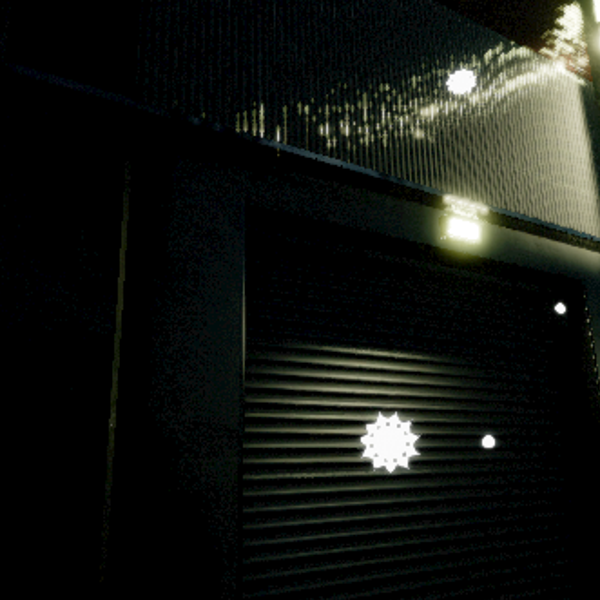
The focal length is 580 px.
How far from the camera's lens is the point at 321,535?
5250mm

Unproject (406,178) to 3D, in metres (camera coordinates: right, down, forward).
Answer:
(1.22, -1.37, 6.55)

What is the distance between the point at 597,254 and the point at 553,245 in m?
0.94

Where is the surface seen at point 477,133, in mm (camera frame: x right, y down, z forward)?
(2290, -2137, 7378)

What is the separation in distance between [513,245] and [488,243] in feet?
1.50

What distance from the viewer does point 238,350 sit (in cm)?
500

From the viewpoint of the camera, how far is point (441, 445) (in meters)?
6.18

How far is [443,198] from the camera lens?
6.40m

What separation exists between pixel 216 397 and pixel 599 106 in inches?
311

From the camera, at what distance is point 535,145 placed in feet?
26.0

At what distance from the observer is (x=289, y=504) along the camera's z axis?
204 inches

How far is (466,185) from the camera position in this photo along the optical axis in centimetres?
701

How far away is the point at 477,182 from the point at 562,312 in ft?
6.51

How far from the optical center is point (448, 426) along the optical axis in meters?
6.30

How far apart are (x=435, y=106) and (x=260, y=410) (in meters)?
4.35

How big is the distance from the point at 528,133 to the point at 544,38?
1.96 metres

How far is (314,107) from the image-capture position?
6.16 metres

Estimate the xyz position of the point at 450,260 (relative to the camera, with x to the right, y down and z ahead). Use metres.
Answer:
(1.82, -0.48, 6.87)
